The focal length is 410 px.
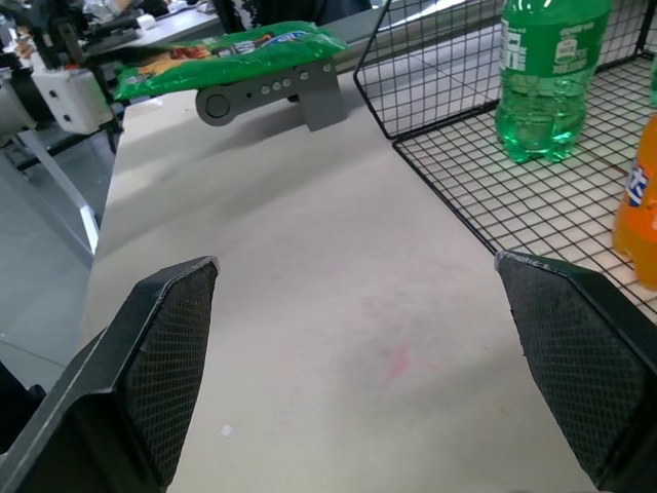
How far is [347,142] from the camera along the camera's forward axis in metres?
0.385

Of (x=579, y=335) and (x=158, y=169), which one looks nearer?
(x=579, y=335)

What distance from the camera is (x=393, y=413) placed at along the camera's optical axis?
187 mm

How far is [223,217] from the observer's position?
1.106 feet

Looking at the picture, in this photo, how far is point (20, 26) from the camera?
29.6 centimetres

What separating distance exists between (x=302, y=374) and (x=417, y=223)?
0.130 m

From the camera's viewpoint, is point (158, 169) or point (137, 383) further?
point (158, 169)

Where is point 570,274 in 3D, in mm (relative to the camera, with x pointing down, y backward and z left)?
(5, -74, -46)

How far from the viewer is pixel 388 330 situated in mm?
222

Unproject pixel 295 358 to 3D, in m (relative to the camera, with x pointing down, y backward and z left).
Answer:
(0.062, -0.221, 0.015)

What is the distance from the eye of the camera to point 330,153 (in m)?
0.376

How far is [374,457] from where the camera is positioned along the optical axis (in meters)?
0.174

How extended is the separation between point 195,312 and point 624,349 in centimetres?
7.6

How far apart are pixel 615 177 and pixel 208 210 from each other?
0.309 m

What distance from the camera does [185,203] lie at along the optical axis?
1.211 feet

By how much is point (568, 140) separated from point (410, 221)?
0.426 ft

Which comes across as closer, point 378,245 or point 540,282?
point 540,282
